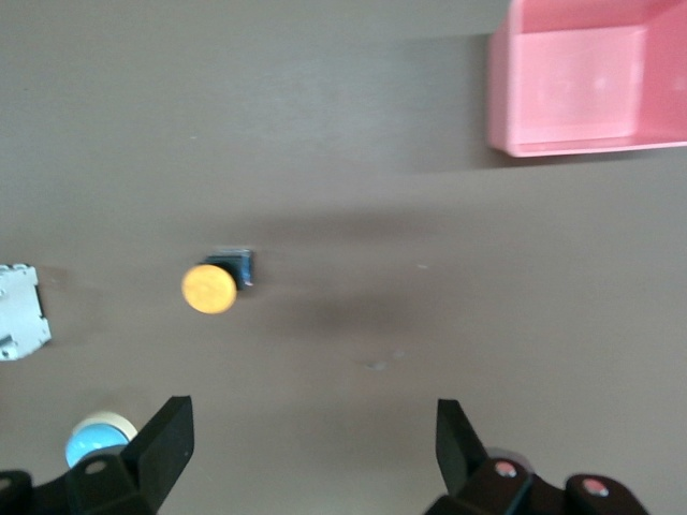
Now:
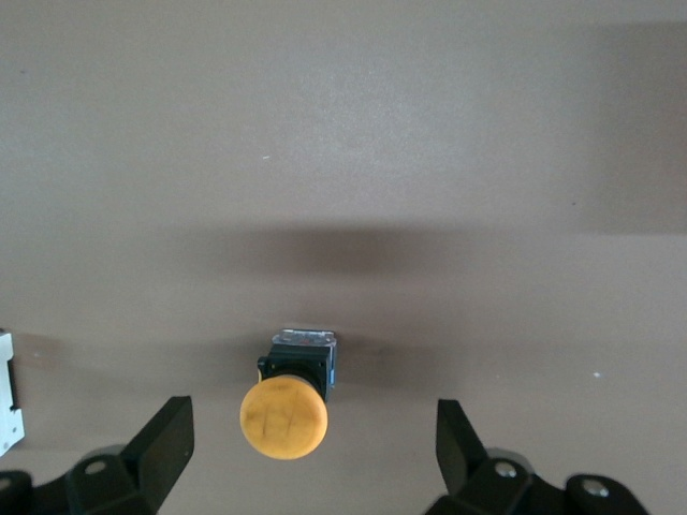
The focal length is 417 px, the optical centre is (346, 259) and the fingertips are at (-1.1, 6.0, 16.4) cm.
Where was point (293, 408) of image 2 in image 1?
[213, 281]
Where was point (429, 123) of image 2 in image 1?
[296, 109]
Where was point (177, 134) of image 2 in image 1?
[134, 125]
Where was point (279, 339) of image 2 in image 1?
[213, 254]
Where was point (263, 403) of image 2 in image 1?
[195, 280]
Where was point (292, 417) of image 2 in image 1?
[213, 287]
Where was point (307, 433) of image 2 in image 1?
[224, 296]
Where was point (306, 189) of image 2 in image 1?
[221, 156]
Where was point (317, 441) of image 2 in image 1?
[231, 301]
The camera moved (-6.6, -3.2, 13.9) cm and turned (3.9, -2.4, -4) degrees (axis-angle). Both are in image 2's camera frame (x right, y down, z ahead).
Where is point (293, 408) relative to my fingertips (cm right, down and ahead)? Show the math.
In image 1: (213, 281)
Lens distortion: small
Without the rotation = (213, 281) rotated by (-3.9, 2.4, 4) degrees = (229, 300)
Disparity in y = 300 − 408 = -108 px
Pixels from centre = 300 − 259 = 41 px
Depth = (focal length × move down − pixels from centre × move ahead) / disparity = (417 × (-3.2) − 41 × 13.9) / (-108) = (-1334.4 − 569.9) / (-108) = -1904.3 / (-108) = 17.6 cm
Right of the camera = (x − centre x) × depth / focal length = (293 − 346) × 17.6 / 417 = -2.2 cm
Down from the camera = (y − centre y) × depth / focal length = (408 − 259) × 17.6 / 417 = 6.3 cm
From the fingertips = (right, down, depth) − fingertips = (-2.2, 6.3, 17.6) − (-1.1, 6.0, 16.4) = (-1.1, 0.3, 1.2) cm
Between the fingers? maybe
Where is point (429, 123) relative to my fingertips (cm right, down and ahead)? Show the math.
In image 1: (296, 109)
Lens distortion: small
Without the rotation = (296, 109) rotated by (-3.9, 2.4, 4) degrees = (324, 138)
Disparity in x = 324 − 429 = -105 px
Pixels from centre = 324 − 346 = -22 px
Depth = (focal length × move right − pixels from centre × move ahead) / disparity = (417 × (-6.6) − (-22) × 13.9) / (-105) = (-2752.2 − (-305.8)) / (-105) = -2446.4 / (-105) = 23.3 cm
Right of the camera = (x − centre x) × depth / focal length = (429 − 346) × 23.3 / 417 = 4.6 cm
Down from the camera = (y − centre y) × depth / focal length = (123 − 259) × 23.3 / 417 = -7.6 cm
From the fingertips = (right, down, depth) − fingertips = (4.6, -7.6, 23.3) − (-1.1, 6.0, 16.4) = (5.7, -13.6, 6.9) cm
Between the fingers? no
